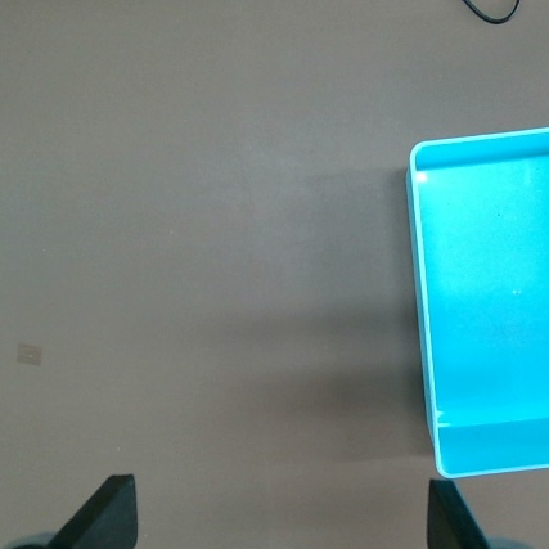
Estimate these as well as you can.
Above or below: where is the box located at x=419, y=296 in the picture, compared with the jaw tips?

Above.

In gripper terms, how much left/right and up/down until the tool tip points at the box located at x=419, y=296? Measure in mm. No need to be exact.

Right by 111 millimeters, up by 36 millimeters.

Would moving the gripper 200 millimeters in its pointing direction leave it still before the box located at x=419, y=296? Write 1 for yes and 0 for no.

1

